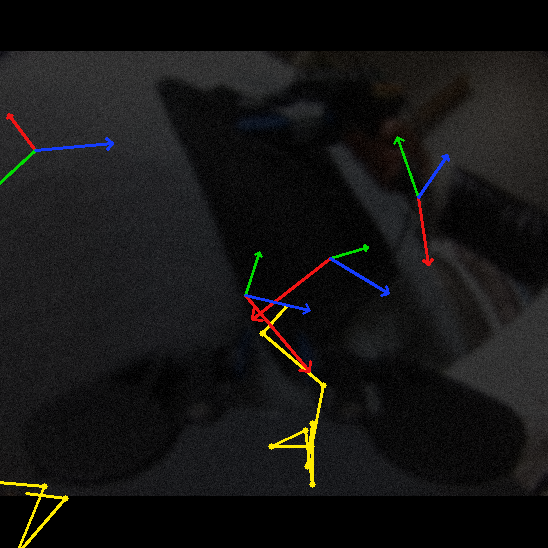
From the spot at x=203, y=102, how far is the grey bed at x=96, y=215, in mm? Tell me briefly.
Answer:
approx 211 mm
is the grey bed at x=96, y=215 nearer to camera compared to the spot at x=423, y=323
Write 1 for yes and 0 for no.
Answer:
1
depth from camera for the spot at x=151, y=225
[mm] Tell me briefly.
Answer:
It's about 173 mm away.
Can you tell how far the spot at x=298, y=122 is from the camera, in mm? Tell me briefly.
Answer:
I'd estimate 291 mm.
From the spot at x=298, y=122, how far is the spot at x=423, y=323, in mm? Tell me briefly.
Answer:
My estimate is 383 mm.
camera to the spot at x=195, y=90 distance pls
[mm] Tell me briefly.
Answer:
Roughly 255 mm.
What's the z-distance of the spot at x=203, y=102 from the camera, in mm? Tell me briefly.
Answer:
256 mm, roughly.
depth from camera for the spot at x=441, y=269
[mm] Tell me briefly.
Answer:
It's about 576 mm away.
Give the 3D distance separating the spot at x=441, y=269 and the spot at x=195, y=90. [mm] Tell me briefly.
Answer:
668 mm
